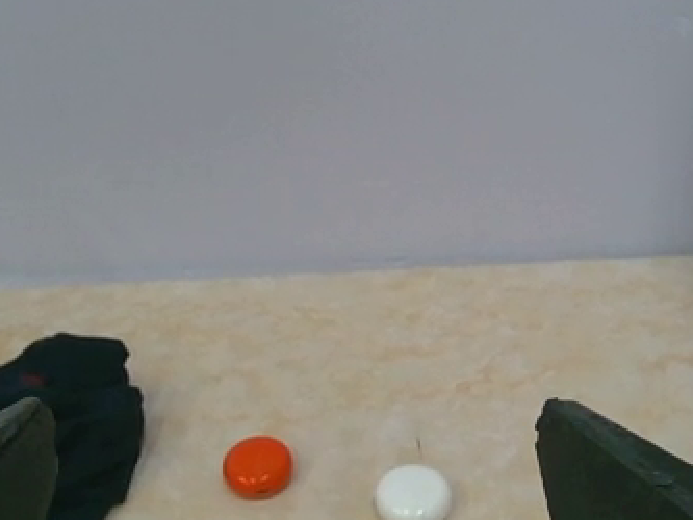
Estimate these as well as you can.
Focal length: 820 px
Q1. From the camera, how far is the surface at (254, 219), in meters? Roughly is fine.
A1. about 0.79 meters

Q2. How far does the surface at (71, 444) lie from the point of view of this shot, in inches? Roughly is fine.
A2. about 21 inches

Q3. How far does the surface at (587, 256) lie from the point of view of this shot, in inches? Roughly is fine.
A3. about 31 inches

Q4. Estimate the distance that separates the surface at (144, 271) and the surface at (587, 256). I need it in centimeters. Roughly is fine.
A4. about 44 centimeters

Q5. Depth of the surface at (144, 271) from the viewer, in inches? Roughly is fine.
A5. about 33 inches

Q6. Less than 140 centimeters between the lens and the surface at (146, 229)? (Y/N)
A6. Y

